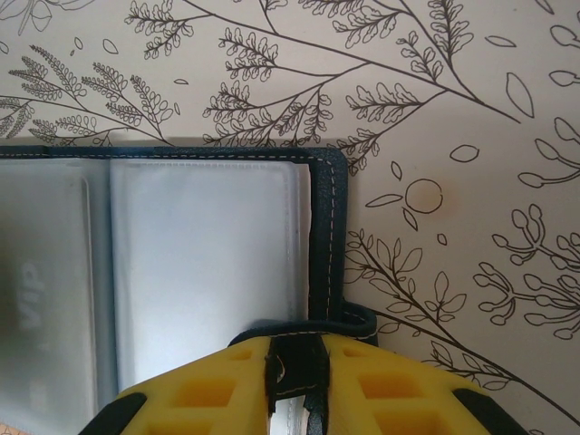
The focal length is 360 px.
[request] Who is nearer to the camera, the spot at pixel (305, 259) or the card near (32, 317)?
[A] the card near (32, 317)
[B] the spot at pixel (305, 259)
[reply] [B]
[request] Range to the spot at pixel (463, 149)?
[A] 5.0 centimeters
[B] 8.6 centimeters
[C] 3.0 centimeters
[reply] [B]
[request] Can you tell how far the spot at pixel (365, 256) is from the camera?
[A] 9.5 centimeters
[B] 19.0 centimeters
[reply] [A]
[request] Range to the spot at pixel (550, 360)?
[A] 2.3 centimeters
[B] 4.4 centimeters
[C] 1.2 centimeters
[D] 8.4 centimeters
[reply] [D]
